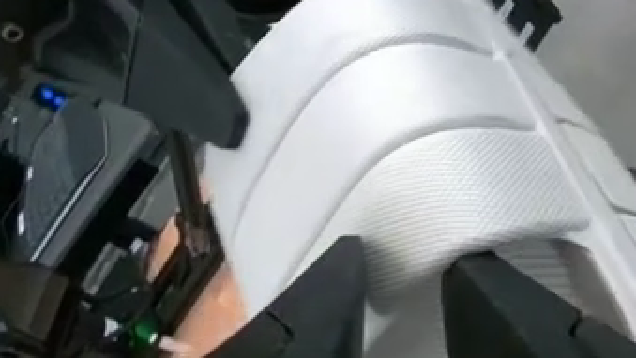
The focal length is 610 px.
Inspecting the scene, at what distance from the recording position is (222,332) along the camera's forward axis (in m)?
0.575

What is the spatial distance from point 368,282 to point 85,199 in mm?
882

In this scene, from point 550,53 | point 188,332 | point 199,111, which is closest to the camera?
point 199,111

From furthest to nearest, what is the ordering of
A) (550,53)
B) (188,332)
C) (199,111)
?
(550,53)
(188,332)
(199,111)

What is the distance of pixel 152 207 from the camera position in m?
0.888

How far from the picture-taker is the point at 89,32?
0.162 meters

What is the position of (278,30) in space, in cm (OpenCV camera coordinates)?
(-0.9, -3.4, 13.9)

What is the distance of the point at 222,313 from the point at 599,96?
124.4cm

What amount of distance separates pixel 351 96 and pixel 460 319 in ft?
0.167

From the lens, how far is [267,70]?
0.455 ft

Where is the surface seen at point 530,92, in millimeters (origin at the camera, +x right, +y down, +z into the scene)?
(46, -19, 128)

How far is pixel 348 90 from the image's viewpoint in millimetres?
122

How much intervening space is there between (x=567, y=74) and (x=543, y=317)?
1691mm

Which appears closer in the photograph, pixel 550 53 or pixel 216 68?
pixel 216 68

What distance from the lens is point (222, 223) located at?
0.144 m

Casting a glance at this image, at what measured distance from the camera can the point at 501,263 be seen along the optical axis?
0.088 meters

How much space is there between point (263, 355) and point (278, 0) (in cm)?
18.5

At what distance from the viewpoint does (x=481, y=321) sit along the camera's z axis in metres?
0.080

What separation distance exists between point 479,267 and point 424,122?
33mm

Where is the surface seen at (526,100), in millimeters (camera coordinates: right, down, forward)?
(43, -16, 124)

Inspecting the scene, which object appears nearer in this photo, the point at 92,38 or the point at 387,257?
the point at 387,257

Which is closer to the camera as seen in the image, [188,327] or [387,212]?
[387,212]

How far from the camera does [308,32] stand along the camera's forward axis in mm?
134
